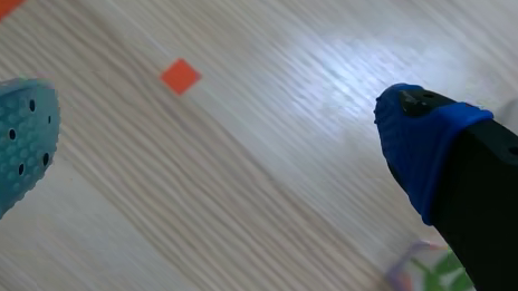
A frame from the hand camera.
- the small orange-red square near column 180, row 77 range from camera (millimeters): 285
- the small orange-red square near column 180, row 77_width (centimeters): 1.9
